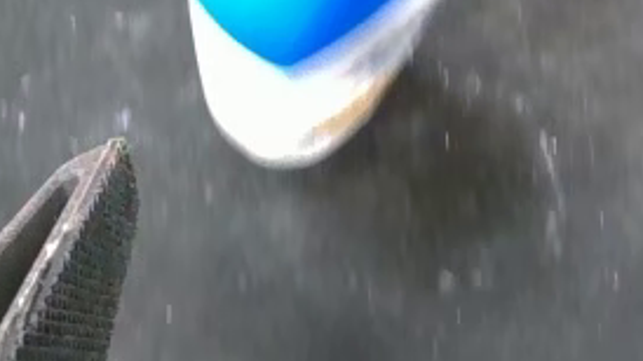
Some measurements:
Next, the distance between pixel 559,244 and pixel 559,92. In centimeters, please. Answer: 5.0
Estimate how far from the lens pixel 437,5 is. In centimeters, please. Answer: 24.5
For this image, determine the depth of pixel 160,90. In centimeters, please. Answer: 23.9
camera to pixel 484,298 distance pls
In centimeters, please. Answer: 23.7
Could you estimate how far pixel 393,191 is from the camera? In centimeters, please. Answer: 23.9
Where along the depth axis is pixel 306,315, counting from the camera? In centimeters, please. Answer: 23.3
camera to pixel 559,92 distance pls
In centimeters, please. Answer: 24.4
